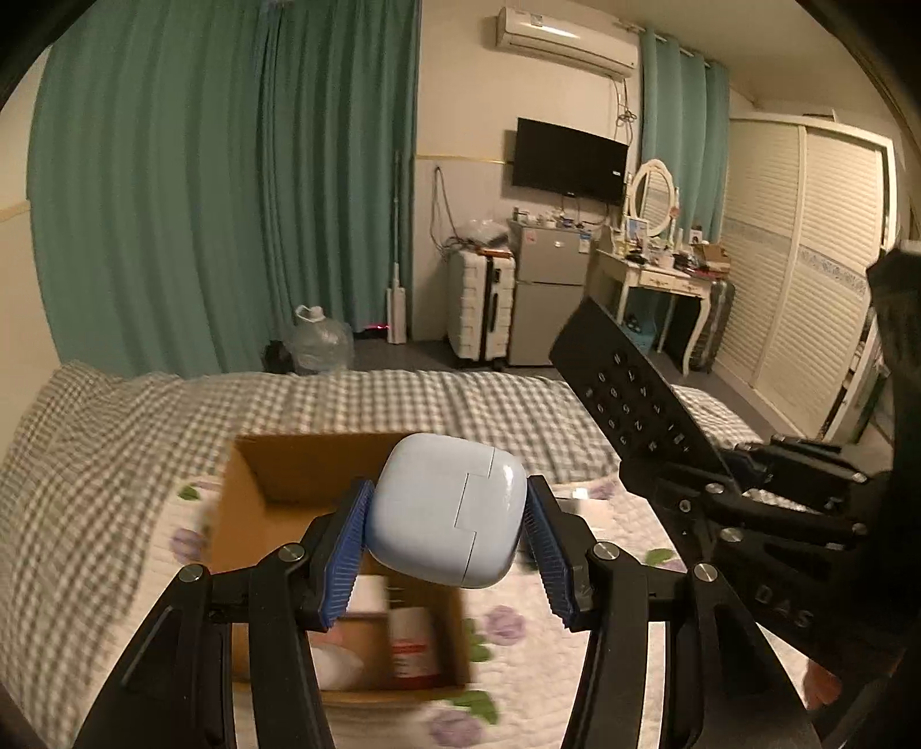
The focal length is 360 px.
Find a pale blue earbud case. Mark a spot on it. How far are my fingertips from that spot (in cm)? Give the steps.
Where the fingertips would meet: pixel (445, 486), depth ~ 13.1 cm
Pale blue earbud case: pixel (446, 510), depth ~ 10.1 cm
Forward = object depth - fingertip depth = 10.1 - 13.1 = -3.0 cm
Right of the fingertips ~ 0.0 cm
Down from the fingertips ~ -0.1 cm
Total distance = sqrt(forward**2 + right**2 + down**2) = sqrt((-3.0)**2 + 0.0**2 + (-0.1)**2) = 3.0 cm
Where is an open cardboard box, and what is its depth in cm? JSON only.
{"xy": [254, 519], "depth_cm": 29.6}
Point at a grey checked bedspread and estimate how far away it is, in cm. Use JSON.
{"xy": [403, 404], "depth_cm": 48.4}
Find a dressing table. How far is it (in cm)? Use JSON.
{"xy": [662, 277], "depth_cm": 163.8}
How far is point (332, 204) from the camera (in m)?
1.773
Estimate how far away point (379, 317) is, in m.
2.204
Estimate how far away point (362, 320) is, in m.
2.190
